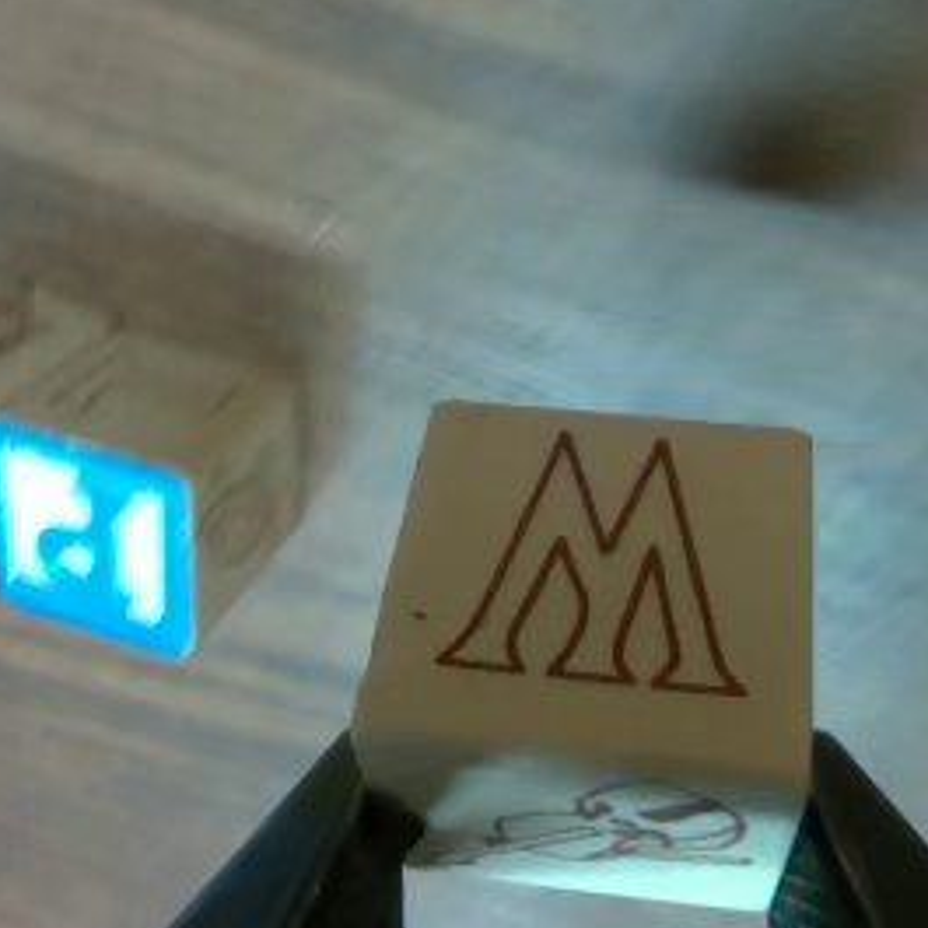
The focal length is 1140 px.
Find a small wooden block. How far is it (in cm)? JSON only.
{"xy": [583, 709], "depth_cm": 8.1}
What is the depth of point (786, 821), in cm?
8.1
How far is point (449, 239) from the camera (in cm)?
14.7
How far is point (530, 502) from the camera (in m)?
0.09
